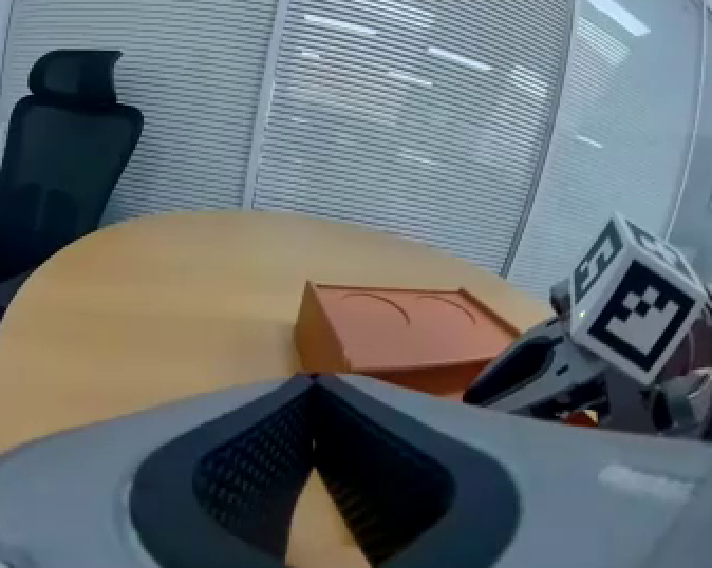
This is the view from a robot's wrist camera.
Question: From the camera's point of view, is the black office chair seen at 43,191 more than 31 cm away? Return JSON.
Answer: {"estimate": true}

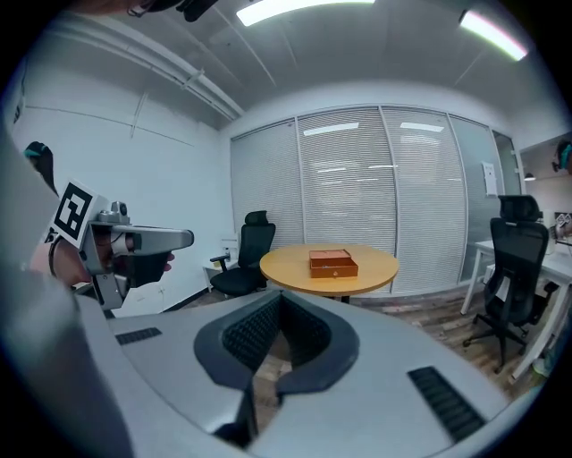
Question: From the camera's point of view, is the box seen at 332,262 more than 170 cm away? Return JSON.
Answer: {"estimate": false}

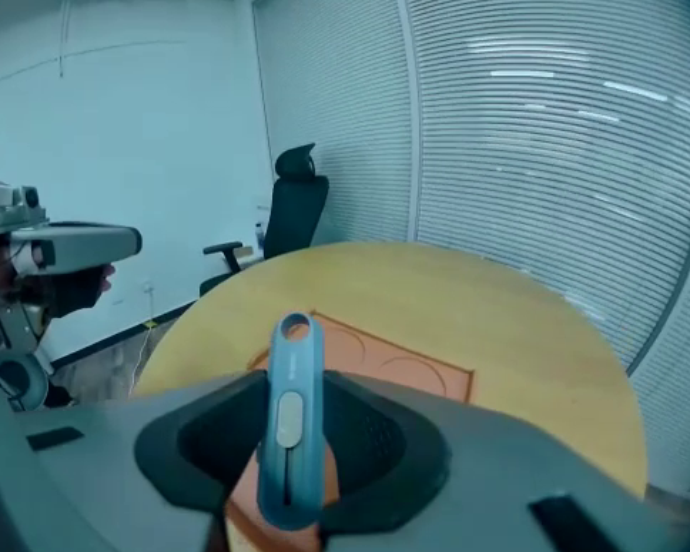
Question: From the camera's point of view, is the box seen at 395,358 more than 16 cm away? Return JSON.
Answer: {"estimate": true}

